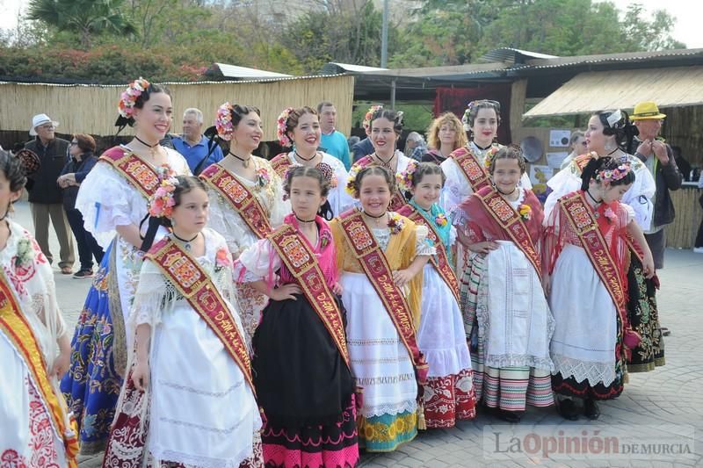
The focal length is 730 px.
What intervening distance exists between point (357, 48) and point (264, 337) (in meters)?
26.3

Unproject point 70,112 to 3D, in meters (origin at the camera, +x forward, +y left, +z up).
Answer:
(17.02, 6.57, 2.84)

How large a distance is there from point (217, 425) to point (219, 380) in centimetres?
19

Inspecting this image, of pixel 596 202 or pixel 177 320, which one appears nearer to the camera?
pixel 177 320

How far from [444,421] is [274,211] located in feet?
5.25

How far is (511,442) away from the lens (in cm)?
425

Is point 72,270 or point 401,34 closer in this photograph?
point 72,270

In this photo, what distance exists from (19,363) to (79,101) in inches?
601

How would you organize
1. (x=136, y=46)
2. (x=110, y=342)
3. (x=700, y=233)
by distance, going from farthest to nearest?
(x=136, y=46) → (x=700, y=233) → (x=110, y=342)

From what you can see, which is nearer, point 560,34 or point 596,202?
point 596,202

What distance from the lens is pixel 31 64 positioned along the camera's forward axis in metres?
20.8

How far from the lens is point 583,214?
467 centimetres

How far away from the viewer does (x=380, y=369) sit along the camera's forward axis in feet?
13.0

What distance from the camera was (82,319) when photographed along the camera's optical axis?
3.96 m

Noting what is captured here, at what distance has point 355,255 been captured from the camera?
4.02 m

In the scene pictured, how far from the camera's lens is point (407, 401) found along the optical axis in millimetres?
4070

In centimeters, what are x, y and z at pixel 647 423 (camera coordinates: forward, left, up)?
(464, -189, -121)

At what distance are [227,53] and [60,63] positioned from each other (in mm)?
6099

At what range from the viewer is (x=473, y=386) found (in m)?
4.50

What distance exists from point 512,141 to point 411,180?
10057 millimetres

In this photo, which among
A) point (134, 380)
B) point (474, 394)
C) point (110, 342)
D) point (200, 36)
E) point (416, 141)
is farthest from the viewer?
point (200, 36)

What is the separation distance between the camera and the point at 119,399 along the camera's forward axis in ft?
11.2

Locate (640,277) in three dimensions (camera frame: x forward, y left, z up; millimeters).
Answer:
(4996, -1984, -302)
